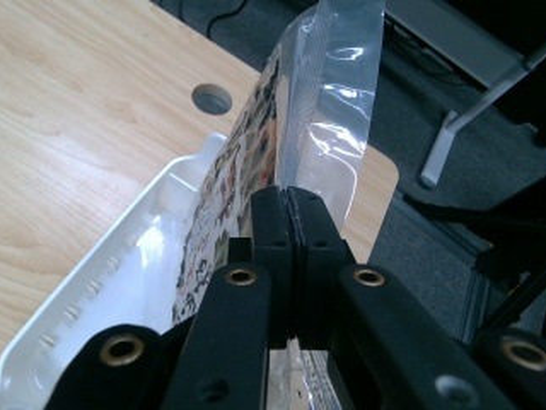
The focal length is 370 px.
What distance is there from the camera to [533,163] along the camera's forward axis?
173.0cm

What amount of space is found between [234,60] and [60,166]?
25.9 centimetres

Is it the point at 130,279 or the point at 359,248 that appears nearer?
the point at 130,279

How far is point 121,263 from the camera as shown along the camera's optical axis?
1.021 ft

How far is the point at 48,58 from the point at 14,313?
0.891 feet

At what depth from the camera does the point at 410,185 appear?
1394mm

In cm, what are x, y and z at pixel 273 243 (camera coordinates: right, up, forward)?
(0.0, -0.8, 8.2)

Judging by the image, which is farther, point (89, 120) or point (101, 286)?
point (89, 120)

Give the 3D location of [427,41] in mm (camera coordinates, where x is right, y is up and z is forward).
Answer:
(594, 630, 1464)

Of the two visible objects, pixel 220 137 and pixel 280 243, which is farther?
pixel 220 137

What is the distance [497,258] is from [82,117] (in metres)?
1.308

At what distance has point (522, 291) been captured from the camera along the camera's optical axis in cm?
112.7

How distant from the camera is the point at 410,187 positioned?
1.391m

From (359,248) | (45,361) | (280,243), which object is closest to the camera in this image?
(280,243)

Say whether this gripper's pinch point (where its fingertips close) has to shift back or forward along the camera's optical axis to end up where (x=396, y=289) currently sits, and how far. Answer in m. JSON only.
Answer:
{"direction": "back", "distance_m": 0.042}

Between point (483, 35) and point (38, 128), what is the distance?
149.2 centimetres

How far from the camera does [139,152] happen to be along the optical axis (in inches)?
14.74

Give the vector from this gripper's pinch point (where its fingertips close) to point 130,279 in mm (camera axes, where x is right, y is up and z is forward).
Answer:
(-124, -57, 199)

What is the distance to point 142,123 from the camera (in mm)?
391

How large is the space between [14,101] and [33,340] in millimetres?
242

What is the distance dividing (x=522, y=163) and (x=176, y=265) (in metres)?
1.831

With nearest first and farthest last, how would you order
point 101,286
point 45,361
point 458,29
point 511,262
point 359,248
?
1. point 45,361
2. point 101,286
3. point 359,248
4. point 511,262
5. point 458,29

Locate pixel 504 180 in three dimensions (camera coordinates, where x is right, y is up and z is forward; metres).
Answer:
(0.960, 0.103, 1.598)

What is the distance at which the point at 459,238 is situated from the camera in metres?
1.330

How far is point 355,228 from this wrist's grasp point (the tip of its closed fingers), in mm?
332

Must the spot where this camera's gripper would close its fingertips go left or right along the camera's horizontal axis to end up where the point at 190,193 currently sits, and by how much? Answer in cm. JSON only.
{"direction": "left", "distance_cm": 7.7}

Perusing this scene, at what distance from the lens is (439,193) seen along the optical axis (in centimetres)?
142.2
